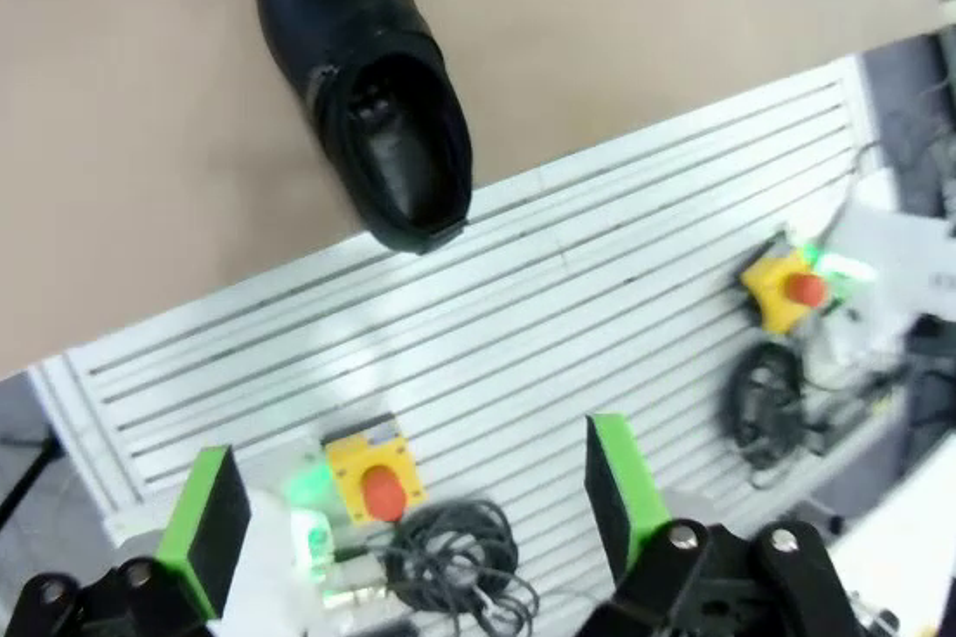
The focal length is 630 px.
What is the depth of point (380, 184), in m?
0.358
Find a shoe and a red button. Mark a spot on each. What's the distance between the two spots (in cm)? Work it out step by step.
Shoe: pixel (354, 49), depth ~ 33.0 cm
Red button: pixel (385, 495), depth ~ 50.9 cm
Offset in the image plane ~ 31.3 cm
Depth offset = 50.9 - 33.0 = 17.9 cm
Straight-line distance = sqrt(offset in the image plane**2 + depth offset**2) = sqrt(31.3**2 + 17.9**2) = 36.1 cm
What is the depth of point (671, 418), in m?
0.682
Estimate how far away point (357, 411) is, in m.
0.598
